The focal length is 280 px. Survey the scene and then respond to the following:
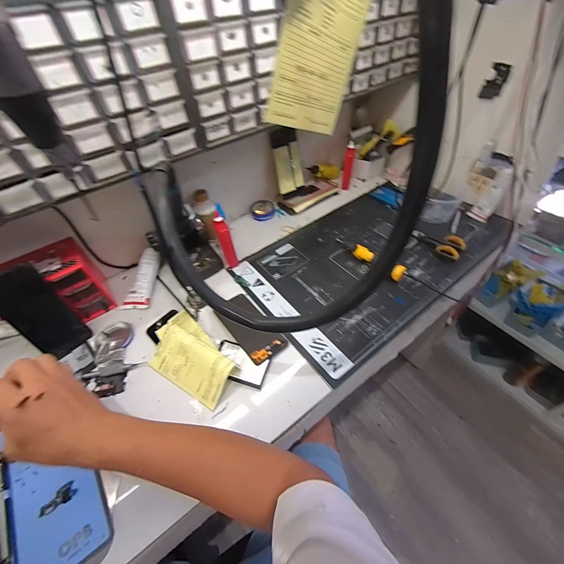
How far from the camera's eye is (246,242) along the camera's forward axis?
0.66 m

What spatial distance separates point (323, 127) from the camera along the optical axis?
335mm

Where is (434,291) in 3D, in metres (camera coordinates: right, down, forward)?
(0.292, 0.019, 0.529)

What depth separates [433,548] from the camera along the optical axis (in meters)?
0.82

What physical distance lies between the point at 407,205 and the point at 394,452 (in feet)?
3.61

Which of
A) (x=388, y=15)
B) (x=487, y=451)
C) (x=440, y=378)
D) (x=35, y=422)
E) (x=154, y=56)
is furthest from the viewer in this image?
(x=440, y=378)

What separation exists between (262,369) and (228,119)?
0.41 m

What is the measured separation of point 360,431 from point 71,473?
3.090ft

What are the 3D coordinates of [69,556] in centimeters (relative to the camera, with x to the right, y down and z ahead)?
(-24.4, 31.6, 31.3)

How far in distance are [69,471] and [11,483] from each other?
2.88 inches

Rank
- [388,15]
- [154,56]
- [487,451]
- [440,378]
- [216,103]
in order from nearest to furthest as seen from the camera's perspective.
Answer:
[154,56] < [216,103] < [388,15] < [487,451] < [440,378]

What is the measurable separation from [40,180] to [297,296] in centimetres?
41.1

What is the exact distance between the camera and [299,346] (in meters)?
0.47

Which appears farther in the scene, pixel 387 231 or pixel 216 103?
pixel 387 231

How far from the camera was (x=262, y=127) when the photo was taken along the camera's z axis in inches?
19.72

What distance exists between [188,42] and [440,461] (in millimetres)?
1360

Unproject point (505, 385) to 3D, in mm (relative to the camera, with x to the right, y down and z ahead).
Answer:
(886, 414, 1085)

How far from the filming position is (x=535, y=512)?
85.2 centimetres

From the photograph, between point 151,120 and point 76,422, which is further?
point 151,120

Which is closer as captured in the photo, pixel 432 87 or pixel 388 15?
pixel 432 87

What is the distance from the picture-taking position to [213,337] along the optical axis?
0.50 metres

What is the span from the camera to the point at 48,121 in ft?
0.59

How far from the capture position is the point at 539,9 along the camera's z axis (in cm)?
40.7
